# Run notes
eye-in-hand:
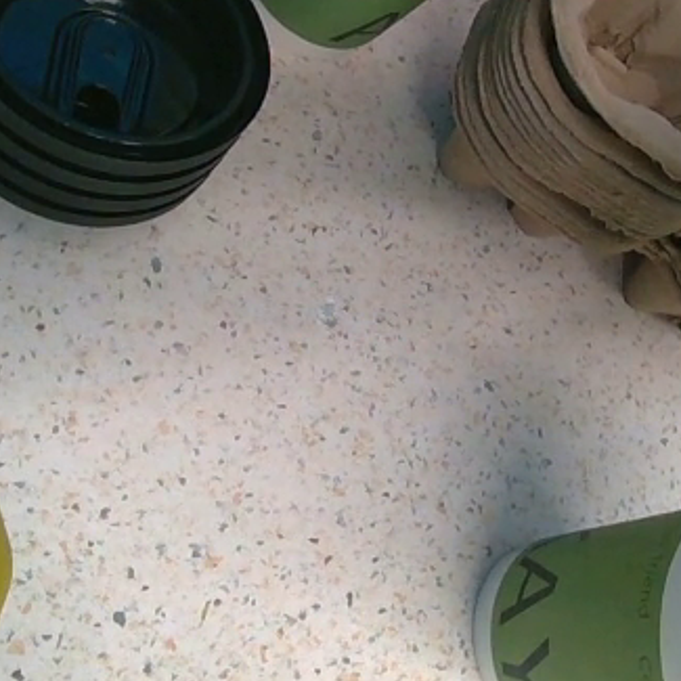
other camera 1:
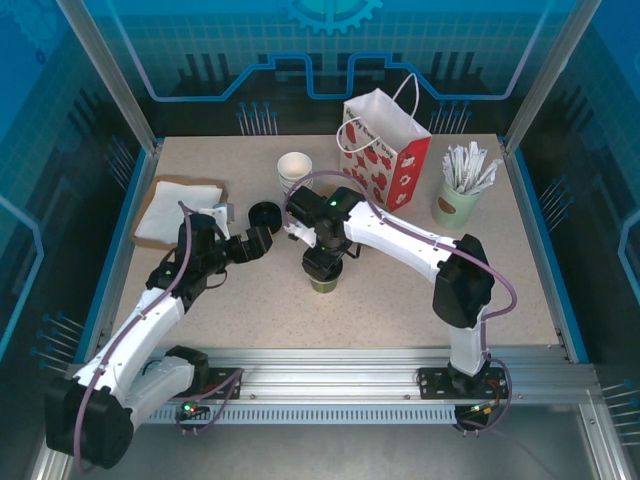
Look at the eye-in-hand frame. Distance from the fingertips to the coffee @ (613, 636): 6.2 in.
